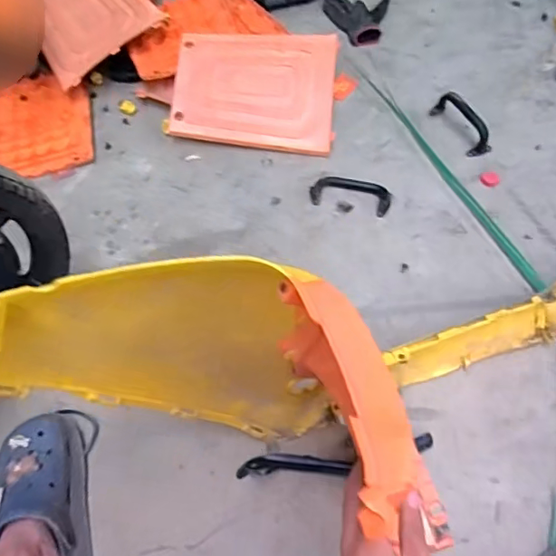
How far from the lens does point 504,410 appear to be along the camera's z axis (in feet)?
2.492

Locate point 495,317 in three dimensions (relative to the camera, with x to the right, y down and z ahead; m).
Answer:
(0.316, 0.057, 0.737)

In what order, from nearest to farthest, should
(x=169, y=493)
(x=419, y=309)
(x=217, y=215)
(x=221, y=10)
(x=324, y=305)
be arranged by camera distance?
(x=324, y=305) < (x=169, y=493) < (x=419, y=309) < (x=217, y=215) < (x=221, y=10)

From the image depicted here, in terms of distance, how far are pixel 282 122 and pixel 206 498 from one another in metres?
0.713

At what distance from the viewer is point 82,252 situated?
36.19 inches

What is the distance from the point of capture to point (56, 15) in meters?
1.138

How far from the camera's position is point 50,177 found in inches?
40.21

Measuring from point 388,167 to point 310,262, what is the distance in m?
0.268

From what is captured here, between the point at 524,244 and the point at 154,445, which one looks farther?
the point at 524,244

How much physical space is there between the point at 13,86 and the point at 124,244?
0.523 metres

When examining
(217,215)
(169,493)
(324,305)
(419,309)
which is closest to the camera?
(324,305)

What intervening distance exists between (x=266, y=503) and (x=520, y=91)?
0.989 meters

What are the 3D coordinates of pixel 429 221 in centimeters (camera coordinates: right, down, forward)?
(27.9, -10.4, 93.2)

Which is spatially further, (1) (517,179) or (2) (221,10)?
(2) (221,10)

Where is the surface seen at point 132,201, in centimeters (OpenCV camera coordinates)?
(-28.5, -15.0, 99.5)

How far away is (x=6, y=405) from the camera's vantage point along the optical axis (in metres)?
0.805

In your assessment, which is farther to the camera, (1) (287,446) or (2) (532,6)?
(2) (532,6)

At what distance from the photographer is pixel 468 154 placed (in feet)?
3.319

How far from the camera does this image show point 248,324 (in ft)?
1.765

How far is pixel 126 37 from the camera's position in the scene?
1097 millimetres

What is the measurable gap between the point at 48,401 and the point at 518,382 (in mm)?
724

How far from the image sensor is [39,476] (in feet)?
2.207

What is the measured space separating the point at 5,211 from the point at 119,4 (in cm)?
68.1
